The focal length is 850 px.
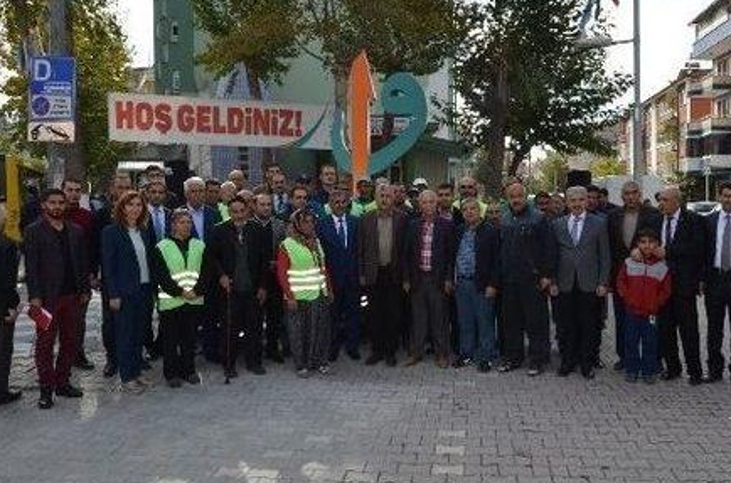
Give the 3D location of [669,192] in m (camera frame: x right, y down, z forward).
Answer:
(3.11, -0.50, 8.57)

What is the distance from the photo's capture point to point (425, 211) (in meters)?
9.43

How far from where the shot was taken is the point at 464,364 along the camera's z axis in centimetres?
944

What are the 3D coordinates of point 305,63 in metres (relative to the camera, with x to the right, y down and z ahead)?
(-2.29, -6.87, 32.78)

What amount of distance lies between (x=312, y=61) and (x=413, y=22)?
16.9m

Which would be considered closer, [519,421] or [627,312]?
[519,421]

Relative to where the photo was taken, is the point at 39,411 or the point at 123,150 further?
the point at 123,150

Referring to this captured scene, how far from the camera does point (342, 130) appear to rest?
1304 cm

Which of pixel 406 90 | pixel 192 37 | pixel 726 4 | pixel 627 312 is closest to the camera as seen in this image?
pixel 627 312

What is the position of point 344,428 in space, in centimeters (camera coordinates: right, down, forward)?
(-17, 151, 689)

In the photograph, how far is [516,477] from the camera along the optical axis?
18.6ft

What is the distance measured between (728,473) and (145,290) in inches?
220

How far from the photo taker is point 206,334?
953 centimetres

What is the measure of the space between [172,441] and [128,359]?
197 cm

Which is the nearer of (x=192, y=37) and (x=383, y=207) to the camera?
(x=383, y=207)

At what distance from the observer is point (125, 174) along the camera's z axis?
10419mm

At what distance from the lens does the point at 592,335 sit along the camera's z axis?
890 centimetres

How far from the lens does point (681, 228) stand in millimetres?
8542

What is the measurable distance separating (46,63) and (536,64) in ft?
40.7

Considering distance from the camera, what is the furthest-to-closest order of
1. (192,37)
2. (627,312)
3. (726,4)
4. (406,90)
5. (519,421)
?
(726,4) → (192,37) → (406,90) → (627,312) → (519,421)

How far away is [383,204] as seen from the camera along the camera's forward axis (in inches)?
377

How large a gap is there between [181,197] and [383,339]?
683 cm

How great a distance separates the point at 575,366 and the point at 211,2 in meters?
16.3
